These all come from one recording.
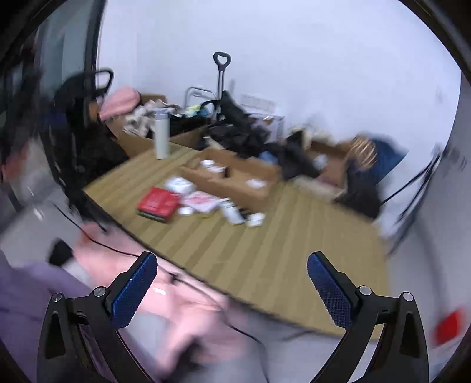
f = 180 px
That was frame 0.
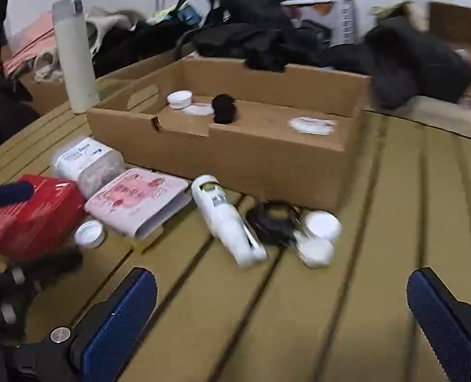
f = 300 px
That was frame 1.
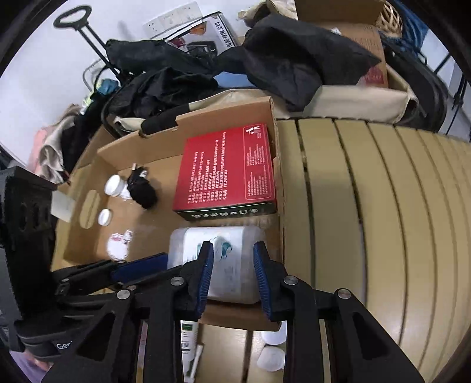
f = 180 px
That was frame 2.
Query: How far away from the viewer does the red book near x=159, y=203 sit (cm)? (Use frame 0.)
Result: around 49.6 cm
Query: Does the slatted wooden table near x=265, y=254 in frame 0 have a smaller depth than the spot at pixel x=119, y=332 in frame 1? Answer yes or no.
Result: no
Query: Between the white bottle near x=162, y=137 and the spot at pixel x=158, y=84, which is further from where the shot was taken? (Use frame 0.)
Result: the spot at pixel x=158, y=84
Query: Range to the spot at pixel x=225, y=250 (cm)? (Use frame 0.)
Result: around 45.5 cm
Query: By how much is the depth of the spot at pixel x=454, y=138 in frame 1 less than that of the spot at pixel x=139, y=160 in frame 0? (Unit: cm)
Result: 37.4 cm
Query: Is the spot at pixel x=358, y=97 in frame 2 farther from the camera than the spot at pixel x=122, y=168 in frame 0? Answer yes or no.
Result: no
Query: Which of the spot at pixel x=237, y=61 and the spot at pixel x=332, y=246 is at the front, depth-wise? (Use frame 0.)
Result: the spot at pixel x=332, y=246
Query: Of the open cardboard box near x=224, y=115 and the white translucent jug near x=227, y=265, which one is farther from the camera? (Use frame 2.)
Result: the open cardboard box
